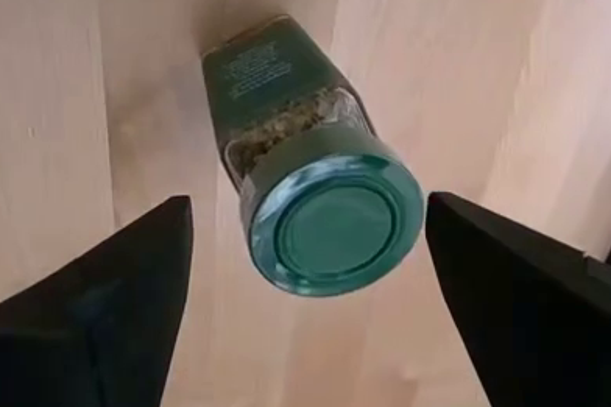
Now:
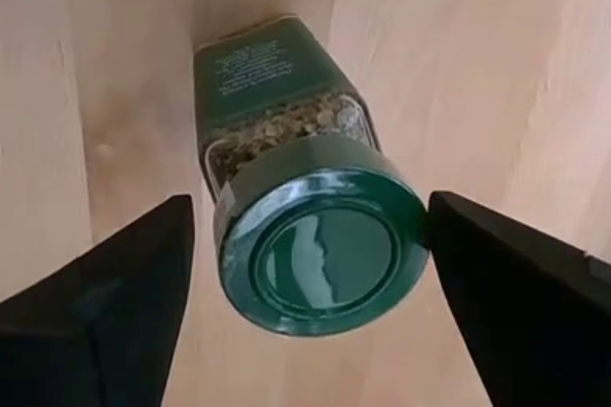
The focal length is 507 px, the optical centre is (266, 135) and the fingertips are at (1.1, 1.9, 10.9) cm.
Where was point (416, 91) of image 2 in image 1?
[412, 76]
